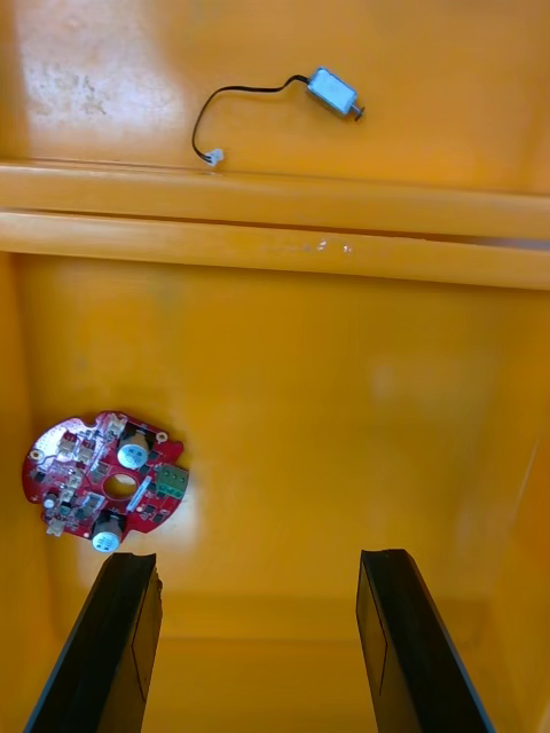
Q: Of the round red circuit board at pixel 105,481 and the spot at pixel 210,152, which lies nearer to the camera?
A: the spot at pixel 210,152
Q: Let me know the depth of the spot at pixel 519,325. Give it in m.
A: 0.246 meters
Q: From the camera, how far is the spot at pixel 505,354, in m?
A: 0.251 meters
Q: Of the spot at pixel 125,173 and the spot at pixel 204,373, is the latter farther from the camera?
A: yes
